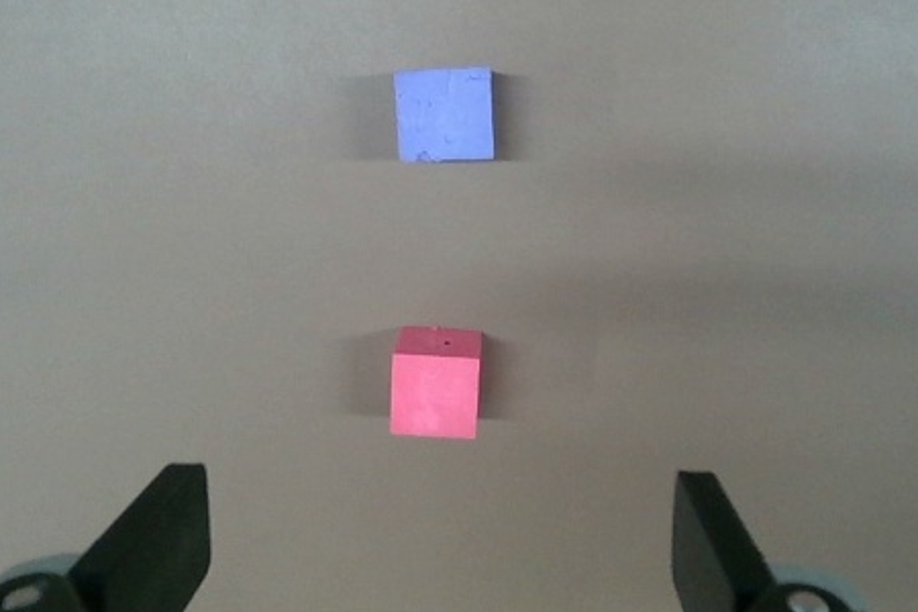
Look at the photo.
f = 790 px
Question: What gripper opening do I need for the pinkish-red cube seen at (x=435, y=384)? Use m. Roughly is fine.
Answer: 0.06 m.

Question: The blue-purple cube seen at (x=443, y=115) — depth? Use m. Roughly is fine.
Answer: 0.51 m.

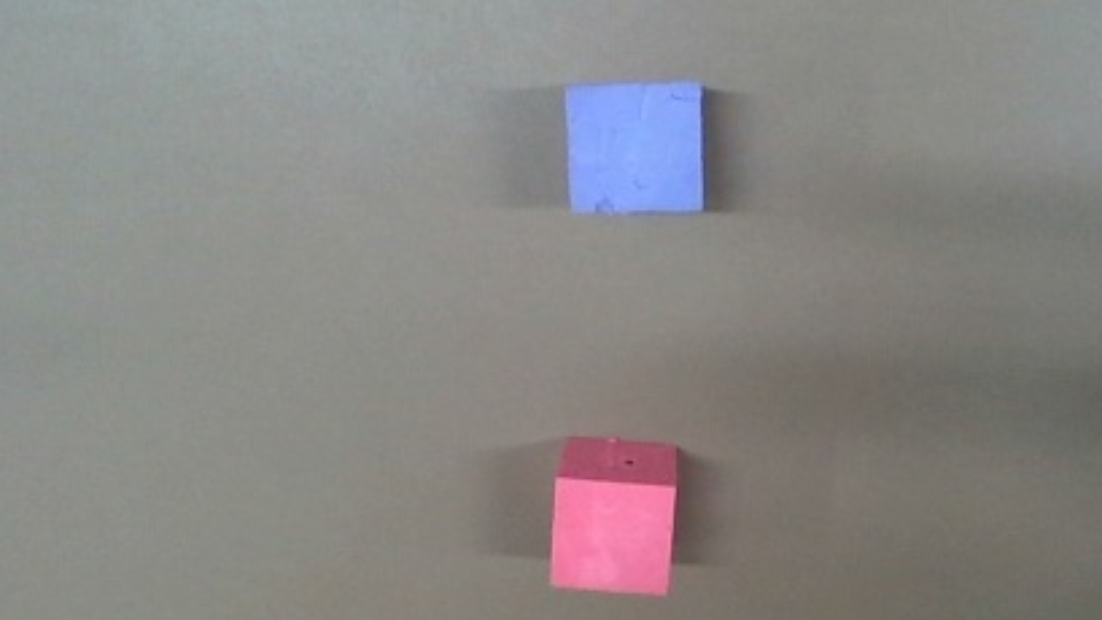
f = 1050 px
Question: The blue-purple cube seen at (x=637, y=149) — depth? Use m. Roughly is fine.
Answer: 0.48 m.

